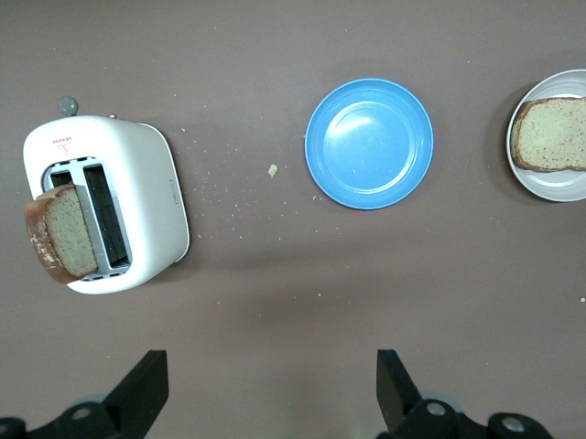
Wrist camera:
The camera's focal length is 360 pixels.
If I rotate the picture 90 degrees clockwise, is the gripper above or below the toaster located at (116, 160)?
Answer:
below
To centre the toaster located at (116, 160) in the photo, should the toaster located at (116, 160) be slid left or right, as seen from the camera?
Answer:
right
